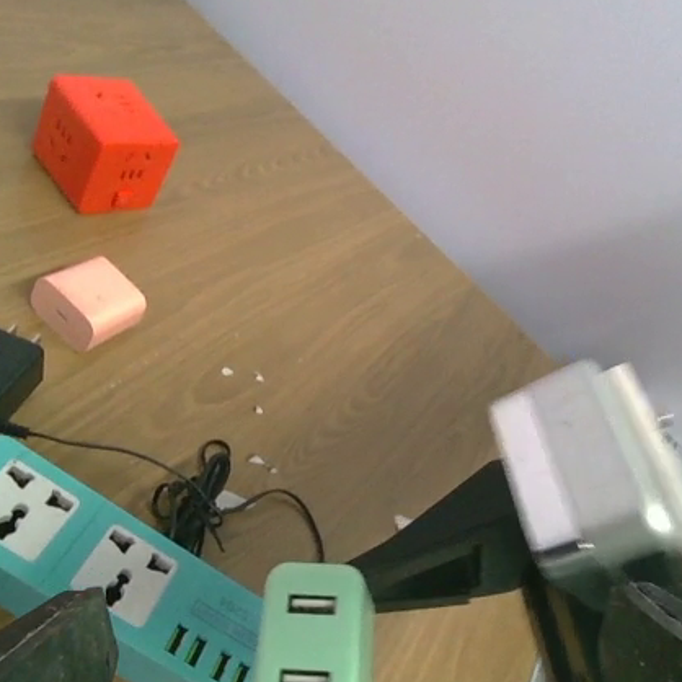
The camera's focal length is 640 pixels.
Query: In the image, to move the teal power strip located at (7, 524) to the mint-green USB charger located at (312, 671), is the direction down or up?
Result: down
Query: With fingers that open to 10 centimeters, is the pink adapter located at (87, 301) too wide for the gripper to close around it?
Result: No
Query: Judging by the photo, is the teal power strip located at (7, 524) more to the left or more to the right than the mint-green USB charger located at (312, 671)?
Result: left
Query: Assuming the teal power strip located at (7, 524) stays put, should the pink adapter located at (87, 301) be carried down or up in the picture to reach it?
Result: down
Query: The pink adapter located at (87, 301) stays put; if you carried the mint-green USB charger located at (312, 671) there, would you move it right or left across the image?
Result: left
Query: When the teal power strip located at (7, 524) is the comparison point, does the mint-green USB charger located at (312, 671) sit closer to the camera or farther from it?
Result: closer
